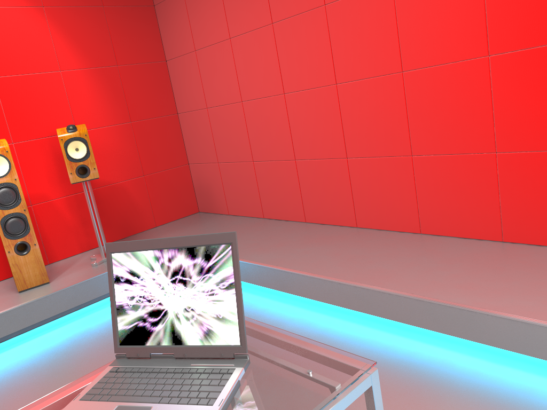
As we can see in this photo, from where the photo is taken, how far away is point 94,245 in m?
4.11

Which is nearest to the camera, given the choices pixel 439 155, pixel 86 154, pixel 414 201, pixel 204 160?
pixel 439 155

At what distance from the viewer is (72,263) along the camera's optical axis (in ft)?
12.4

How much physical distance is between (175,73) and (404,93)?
2432 millimetres

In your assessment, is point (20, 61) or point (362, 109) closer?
point (362, 109)

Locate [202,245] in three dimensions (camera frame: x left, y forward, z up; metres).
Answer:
(0.16, 1.04, -0.09)

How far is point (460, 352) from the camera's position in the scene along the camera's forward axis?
2.11 m

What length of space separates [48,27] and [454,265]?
138 inches

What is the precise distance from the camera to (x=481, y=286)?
2144 millimetres

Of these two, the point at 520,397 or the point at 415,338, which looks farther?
the point at 415,338

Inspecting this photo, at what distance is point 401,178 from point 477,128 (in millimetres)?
570

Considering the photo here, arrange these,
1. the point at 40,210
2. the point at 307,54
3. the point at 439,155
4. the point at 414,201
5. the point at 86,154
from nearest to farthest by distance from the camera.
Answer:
the point at 439,155 → the point at 414,201 → the point at 307,54 → the point at 86,154 → the point at 40,210

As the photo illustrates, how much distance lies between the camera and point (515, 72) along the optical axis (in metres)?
2.33

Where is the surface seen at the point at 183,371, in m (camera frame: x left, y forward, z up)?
(0.19, 1.01, -0.36)

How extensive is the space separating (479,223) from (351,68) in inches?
48.4

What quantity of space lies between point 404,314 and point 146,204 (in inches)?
114

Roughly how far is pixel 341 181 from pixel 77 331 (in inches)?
79.9

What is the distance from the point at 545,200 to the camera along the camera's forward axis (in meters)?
2.40

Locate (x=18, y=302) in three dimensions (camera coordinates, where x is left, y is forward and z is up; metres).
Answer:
(1.65, 3.07, -0.63)

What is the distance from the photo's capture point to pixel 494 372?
6.34ft

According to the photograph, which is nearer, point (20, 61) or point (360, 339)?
point (360, 339)

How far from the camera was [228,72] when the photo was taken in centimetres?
390

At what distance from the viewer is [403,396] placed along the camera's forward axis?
6.21 ft
